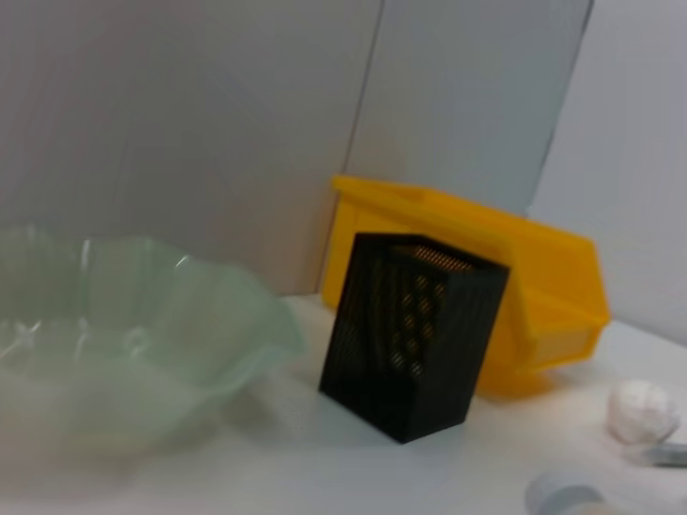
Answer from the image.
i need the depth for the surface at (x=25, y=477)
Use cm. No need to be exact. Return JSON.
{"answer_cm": 28}
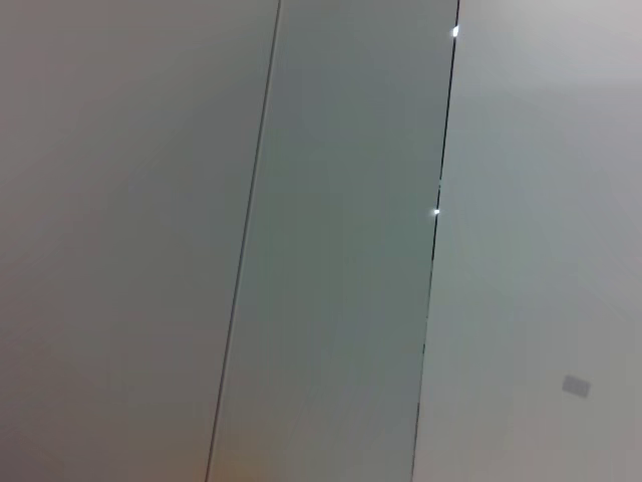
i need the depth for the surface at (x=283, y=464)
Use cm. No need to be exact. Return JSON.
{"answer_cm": 59}
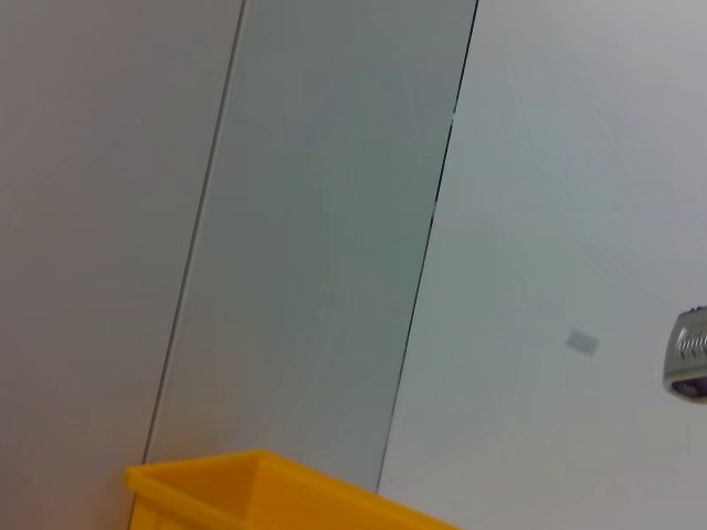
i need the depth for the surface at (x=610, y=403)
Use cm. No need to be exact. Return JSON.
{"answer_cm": 71}
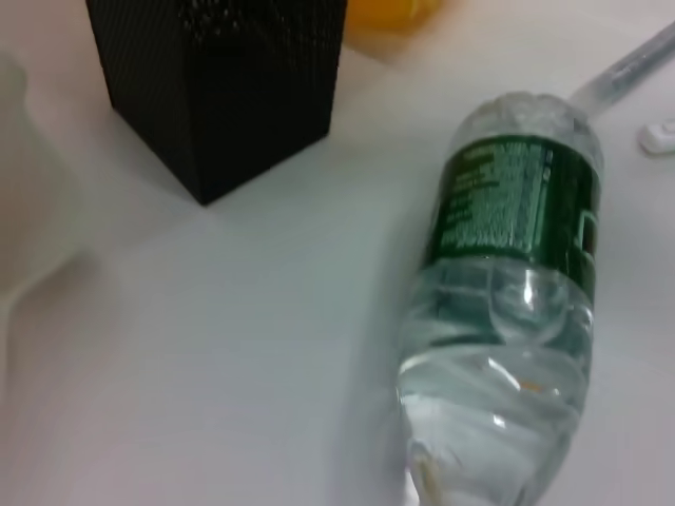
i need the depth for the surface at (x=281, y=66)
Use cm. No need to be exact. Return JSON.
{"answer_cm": 24}
